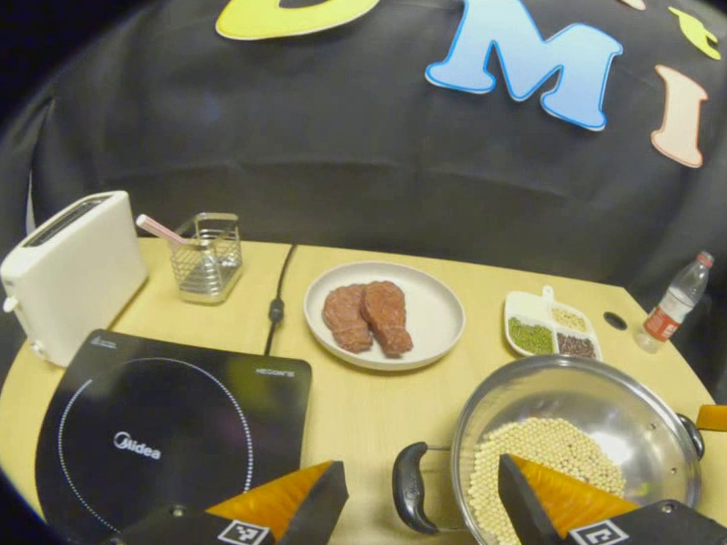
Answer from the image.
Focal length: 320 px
**Looking at this photo, what's the depth of the spot at pixel (560, 243)? Measure in millimeters. Just the number.**
600

**Looking at this photo, what's the depth of the spot at pixel (313, 148)? Measure in millimeters. Just the number.**
528

**Looking at this photo, what's the depth of the spot at pixel (659, 341)? Measure in millimeters. Just the number.**
381

